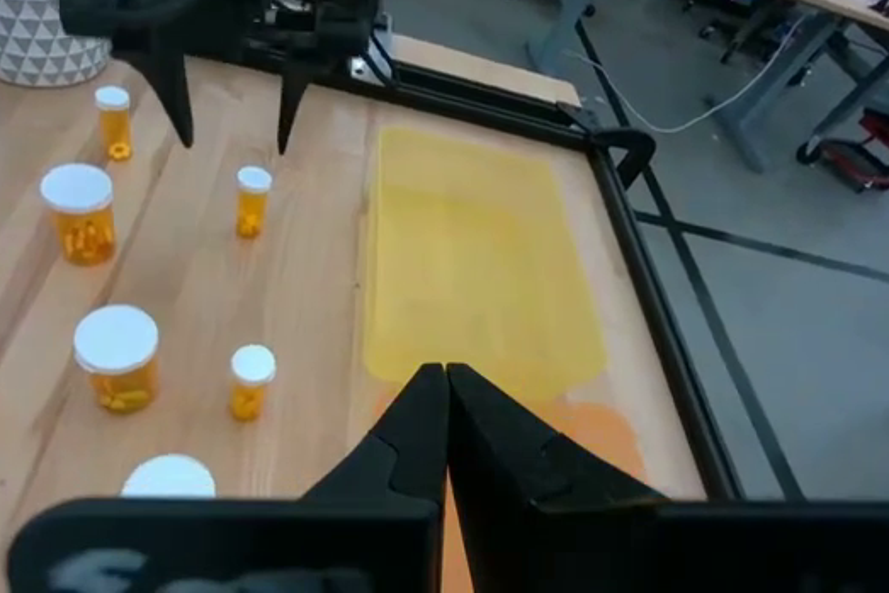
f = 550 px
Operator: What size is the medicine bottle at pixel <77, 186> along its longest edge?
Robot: roughly 3.0 in
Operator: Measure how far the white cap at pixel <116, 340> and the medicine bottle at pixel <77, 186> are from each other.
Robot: roughly 5.2 in
